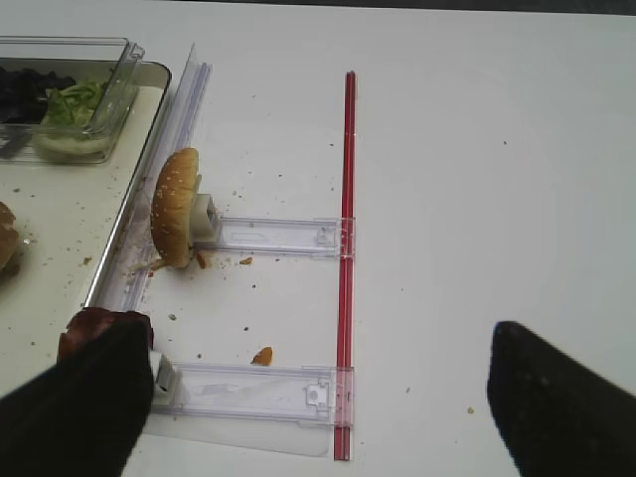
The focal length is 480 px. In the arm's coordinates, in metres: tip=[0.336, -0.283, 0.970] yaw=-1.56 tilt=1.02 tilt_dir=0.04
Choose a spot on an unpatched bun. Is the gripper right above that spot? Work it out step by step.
Unpatched bun: at (177, 183)
Going straight down, the gripper lands: below the image
Gap right in the image ≈ -0.106 m
Gap up in the image ≈ 0.182 m
Image right, in the arm's axes = (cos(yaw), sin(yaw)) = (cos(-1.56), sin(-1.56)) = (0.011, -1.000)
Image up, in the arm's axes = (-sin(yaw), cos(yaw)) = (1.000, 0.011)
Move = gap right × image right + gap up × image up = -0.106 × (0.011, -1.000) + 0.182 × (1.000, 0.011) = (0.181, 0.108) m
New position = tip + move = (0.336, -0.283) + (0.181, 0.108) = (0.517, -0.175) m
Distance to move = √(0.181² + 0.108²) = 0.211 m
Lined up (within 0.02 m)? 0.211 ≥ 0.02, so no
